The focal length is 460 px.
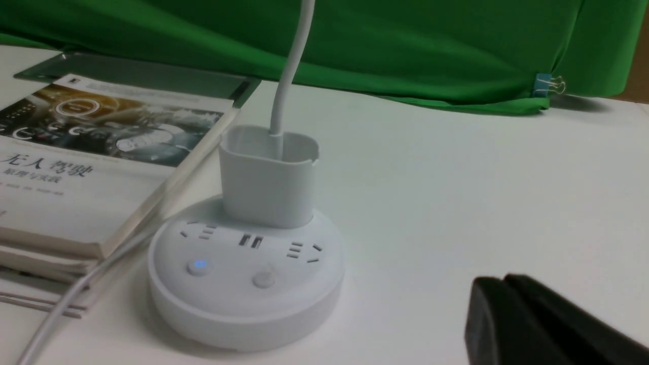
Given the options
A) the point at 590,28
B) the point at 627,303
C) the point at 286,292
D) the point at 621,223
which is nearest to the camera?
the point at 286,292

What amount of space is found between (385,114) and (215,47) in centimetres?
25.4

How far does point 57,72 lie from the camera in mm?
590

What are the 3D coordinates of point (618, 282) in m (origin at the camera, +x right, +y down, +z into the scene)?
(0.229, 0.074, 0.372)

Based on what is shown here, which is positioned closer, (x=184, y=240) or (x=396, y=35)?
(x=184, y=240)

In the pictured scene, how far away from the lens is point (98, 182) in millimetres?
349

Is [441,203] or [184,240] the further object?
[441,203]

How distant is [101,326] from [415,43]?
0.509 metres

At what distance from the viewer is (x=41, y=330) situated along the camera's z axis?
27.1 cm

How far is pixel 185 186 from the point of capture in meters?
0.410

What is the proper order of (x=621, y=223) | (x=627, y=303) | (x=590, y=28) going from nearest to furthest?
(x=627, y=303), (x=621, y=223), (x=590, y=28)

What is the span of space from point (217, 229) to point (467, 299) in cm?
18.9

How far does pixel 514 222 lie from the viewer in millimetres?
429

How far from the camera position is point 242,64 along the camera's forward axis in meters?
0.648

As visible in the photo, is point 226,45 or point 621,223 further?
point 226,45

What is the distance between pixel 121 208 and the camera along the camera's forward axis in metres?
0.326

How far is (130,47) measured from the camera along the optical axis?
64.7 cm

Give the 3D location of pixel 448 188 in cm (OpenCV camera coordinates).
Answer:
(11.6, -0.2, 46.7)

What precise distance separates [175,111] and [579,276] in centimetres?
39.4

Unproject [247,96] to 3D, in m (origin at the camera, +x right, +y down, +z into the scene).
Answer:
(-0.113, -0.124, 0.600)

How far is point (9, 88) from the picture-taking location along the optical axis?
0.542 meters

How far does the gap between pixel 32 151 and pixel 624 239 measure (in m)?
0.517

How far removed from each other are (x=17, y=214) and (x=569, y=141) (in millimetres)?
582
